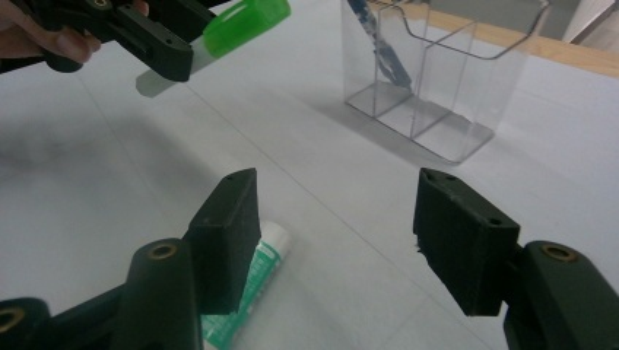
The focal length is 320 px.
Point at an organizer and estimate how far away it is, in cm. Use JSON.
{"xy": [435, 60], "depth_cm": 20.3}
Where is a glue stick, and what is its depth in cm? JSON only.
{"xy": [222, 325], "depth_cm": 15.3}
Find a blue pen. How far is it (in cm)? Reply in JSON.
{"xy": [390, 64], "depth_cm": 23.7}
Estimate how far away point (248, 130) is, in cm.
29.6
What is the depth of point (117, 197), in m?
0.250
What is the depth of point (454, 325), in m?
0.164
